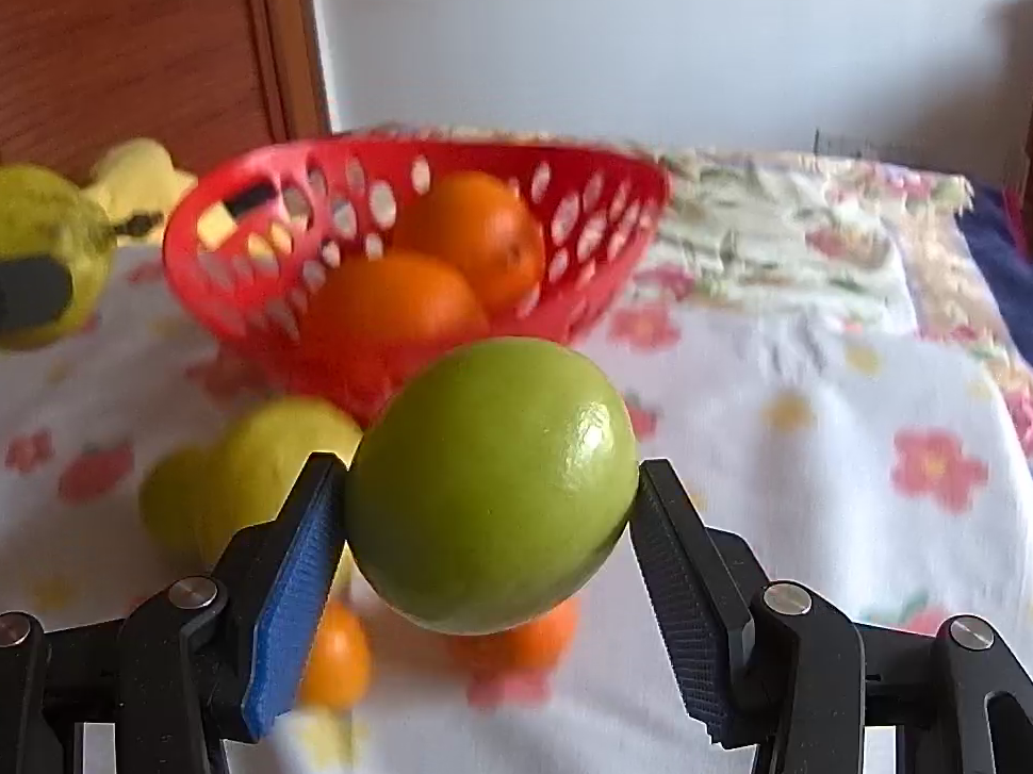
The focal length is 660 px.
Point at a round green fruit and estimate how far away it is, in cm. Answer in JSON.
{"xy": [495, 482], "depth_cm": 9.4}
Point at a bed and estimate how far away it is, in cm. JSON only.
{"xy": [825, 445], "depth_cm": 26.9}
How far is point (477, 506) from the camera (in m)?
0.09
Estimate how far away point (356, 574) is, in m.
0.23
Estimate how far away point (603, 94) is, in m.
2.05
